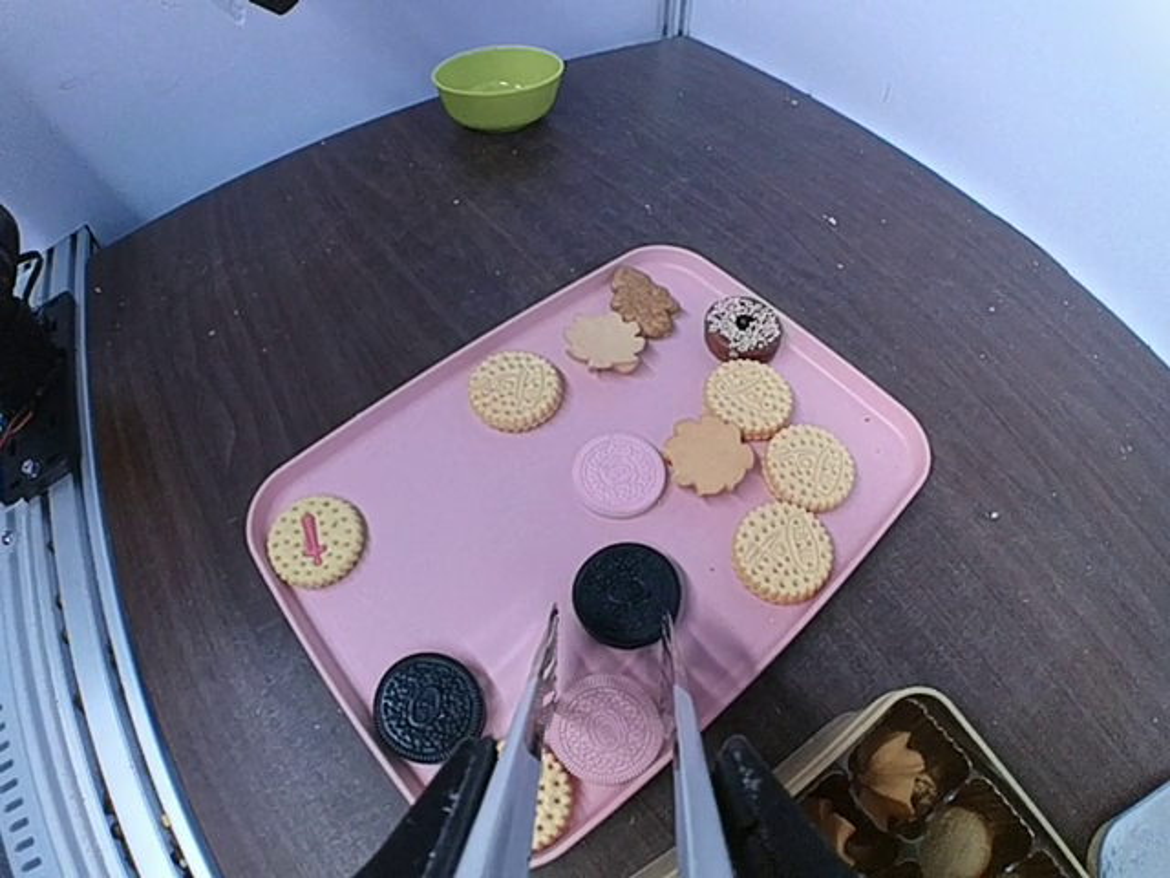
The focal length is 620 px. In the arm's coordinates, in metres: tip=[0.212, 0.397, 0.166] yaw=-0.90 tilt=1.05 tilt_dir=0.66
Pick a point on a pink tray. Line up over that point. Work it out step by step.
Pink tray: at (481, 531)
Spot straight below the gripper: (596, 802)
Gap right in the picture ≈ -0.052 m
Gap up in the picture ≈ 0.120 m
Picture right, in the arm's axes = (cos(yaw), sin(yaw)) = (cos(-0.90), sin(-0.90)) = (0.622, -0.783)
Picture up, in the arm's axes = (-sin(yaw), cos(yaw)) = (0.783, 0.622)
Move = gap right · picture right + gap up · picture up = -0.052 · (0.622, -0.783) + 0.120 · (0.783, 0.622) = (0.062, 0.115) m
Goal = tip + move = (0.212, 0.397) + (0.062, 0.115) = (0.274, 0.512) m
Length of the move = √(0.062² + 0.115²) = 0.131 m
Lined up before the move (within 0.02 m)? 0.131 ≥ 0.02, so no
